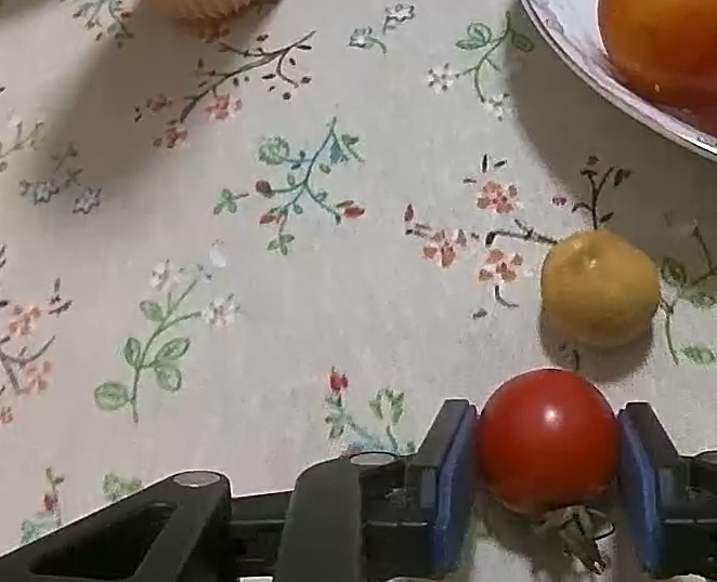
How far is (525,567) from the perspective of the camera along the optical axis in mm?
162

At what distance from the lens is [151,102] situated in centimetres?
25.1

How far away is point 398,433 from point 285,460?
2.7 centimetres

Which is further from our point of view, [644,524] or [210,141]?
[210,141]

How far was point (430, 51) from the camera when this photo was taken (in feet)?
0.771

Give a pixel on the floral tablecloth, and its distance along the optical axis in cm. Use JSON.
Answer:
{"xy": [120, 199], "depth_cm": 23.4}

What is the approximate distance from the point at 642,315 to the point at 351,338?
69mm

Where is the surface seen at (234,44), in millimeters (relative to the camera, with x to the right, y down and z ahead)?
(-43, -79, 256)

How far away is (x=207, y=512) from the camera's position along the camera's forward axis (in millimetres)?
96

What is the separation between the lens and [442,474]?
0.120 meters

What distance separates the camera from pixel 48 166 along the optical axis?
24.8cm

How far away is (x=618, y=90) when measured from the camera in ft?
0.563

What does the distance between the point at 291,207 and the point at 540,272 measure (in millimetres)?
70

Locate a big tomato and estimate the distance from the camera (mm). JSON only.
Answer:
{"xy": [686, 17], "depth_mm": 159}

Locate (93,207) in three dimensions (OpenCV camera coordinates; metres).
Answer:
(-0.081, -0.024, 0.235)

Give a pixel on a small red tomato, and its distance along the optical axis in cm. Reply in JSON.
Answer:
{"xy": [545, 451], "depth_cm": 14.0}

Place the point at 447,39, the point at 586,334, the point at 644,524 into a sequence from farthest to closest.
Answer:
the point at 447,39, the point at 586,334, the point at 644,524

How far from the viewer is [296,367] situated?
19.6 centimetres

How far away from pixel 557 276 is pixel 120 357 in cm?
11.5

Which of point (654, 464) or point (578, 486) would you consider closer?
point (654, 464)
